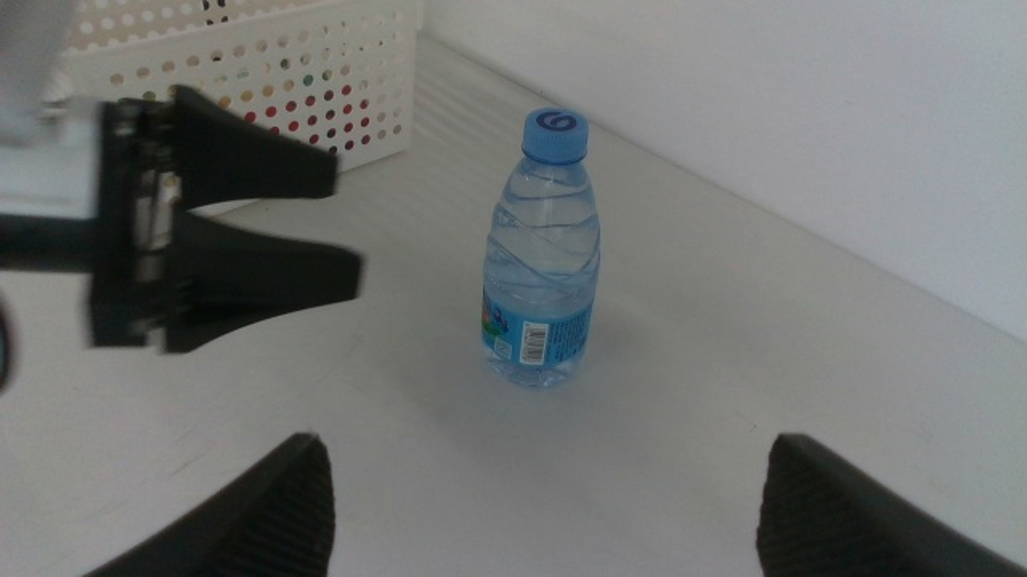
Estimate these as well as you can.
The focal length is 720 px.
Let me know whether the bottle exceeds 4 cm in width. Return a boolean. True
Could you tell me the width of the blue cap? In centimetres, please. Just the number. 3.0
